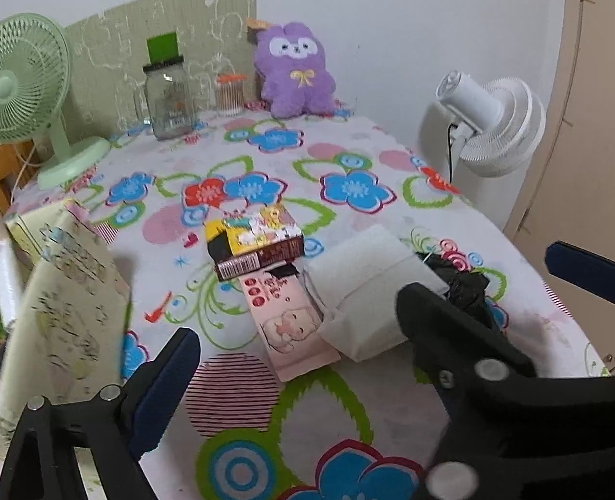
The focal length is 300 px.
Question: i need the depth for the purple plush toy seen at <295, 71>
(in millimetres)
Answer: around 451mm

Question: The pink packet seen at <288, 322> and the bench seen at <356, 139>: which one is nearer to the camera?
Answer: the pink packet

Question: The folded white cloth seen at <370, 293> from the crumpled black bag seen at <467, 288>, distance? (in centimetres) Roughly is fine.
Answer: around 6cm

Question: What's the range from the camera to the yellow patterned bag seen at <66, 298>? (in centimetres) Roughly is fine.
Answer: around 12cm

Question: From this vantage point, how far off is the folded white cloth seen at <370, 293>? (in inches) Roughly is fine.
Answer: around 7in

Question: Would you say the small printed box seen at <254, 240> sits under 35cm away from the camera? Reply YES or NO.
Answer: YES

